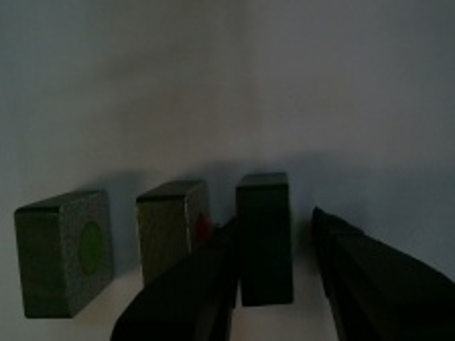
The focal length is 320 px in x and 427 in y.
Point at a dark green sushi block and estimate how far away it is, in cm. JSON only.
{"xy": [265, 242], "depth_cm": 12.7}
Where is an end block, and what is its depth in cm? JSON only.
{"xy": [61, 258], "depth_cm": 13.1}
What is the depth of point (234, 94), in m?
0.16
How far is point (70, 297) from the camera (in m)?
0.13
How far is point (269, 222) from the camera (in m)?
0.13
